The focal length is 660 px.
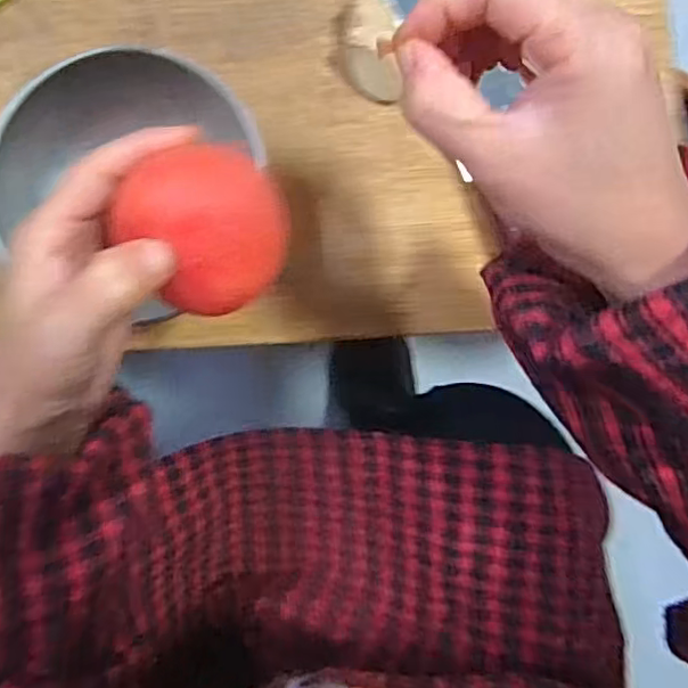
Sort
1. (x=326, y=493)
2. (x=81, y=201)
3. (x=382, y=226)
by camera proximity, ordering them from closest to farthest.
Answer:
(x=81, y=201), (x=382, y=226), (x=326, y=493)

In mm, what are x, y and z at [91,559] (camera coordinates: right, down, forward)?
(-103, 83, 273)

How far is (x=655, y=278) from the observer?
0.23 metres

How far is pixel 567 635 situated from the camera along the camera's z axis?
0.41m

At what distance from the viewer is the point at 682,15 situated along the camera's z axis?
1.24 m

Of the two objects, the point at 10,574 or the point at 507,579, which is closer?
the point at 10,574

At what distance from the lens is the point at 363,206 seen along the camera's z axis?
39.9 centimetres

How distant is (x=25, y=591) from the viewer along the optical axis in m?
0.26

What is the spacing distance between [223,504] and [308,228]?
0.601 feet

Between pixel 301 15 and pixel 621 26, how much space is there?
245mm

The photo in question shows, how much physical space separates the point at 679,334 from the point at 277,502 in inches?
11.55

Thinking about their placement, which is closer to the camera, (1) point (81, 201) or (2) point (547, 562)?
(1) point (81, 201)

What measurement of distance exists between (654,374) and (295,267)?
0.21 m

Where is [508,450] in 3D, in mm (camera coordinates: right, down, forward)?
(86, 53, 412)

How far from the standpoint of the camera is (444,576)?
41.8 centimetres

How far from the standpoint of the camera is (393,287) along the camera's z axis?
41.4cm

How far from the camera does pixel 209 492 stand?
433 millimetres

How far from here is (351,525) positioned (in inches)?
17.57

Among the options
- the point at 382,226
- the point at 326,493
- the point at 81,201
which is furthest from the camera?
the point at 326,493

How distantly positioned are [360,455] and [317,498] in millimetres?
45

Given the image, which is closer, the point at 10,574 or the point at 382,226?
the point at 10,574

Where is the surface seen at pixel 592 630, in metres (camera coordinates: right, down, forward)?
(0.127, 0.145, 0.427)

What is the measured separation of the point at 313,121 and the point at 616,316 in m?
0.23
